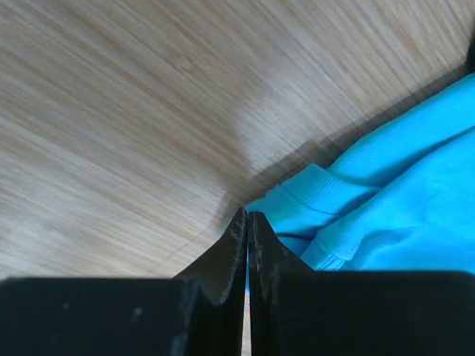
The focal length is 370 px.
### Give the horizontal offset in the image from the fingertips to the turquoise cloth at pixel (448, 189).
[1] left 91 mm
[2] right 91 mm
[2] right 91 mm

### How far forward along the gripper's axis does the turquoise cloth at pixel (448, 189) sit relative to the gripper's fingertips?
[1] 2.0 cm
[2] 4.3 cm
[1] 2.0 cm

